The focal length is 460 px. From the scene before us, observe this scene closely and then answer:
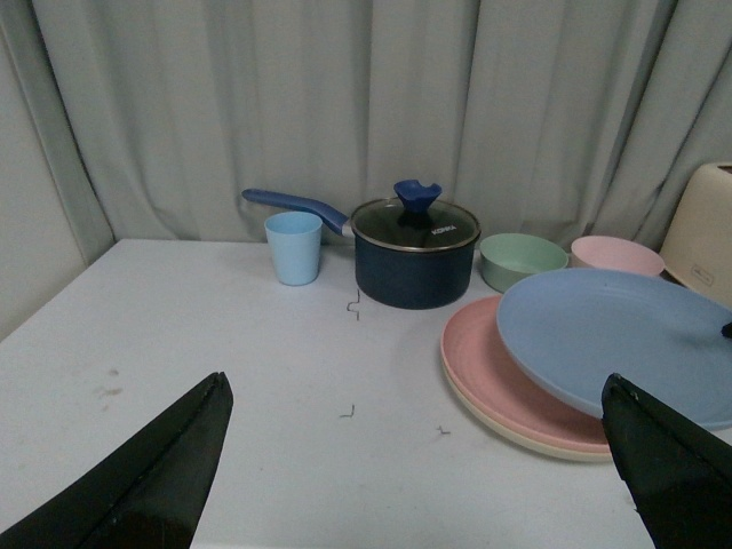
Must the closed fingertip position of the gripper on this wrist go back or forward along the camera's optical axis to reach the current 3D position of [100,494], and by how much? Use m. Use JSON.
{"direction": "back", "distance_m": 0.036}

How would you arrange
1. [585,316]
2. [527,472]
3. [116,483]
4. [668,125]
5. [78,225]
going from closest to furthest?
1. [116,483]
2. [527,472]
3. [585,316]
4. [668,125]
5. [78,225]

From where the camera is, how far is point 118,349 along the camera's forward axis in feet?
1.67

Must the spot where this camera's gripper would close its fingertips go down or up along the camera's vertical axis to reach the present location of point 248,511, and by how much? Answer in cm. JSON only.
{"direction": "down", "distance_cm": 15.3}

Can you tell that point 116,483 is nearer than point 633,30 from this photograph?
Yes

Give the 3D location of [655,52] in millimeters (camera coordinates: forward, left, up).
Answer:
(560, -360, 284)

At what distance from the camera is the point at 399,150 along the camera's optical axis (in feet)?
2.05

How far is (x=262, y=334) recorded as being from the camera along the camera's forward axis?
1.738 feet

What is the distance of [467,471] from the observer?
14.74 inches

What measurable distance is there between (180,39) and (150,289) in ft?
1.04

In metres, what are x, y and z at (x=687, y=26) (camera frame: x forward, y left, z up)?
(0.524, -0.373, 0.294)

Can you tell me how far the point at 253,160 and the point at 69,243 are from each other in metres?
0.28

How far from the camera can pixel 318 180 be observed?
652 mm

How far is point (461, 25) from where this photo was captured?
531 millimetres

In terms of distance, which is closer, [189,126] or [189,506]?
[189,506]

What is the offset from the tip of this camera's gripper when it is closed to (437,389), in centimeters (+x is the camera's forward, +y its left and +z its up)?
(35.1, -6.2, -8.6)

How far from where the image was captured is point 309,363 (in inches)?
19.21

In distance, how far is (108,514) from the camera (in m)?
0.06

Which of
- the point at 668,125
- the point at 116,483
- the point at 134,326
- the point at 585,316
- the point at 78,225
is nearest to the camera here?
the point at 116,483

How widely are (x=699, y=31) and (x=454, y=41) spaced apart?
0.28m

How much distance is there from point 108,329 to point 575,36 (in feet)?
2.16

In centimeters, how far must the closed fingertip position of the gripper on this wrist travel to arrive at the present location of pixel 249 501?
30.6

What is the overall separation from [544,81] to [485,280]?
264 mm

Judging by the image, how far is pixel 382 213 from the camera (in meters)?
0.61

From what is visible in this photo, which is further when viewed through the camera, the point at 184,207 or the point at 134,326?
the point at 184,207

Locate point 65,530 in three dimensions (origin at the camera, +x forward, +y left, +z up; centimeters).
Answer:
(6.0, 3.9, -3.3)

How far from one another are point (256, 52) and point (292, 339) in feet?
1.14
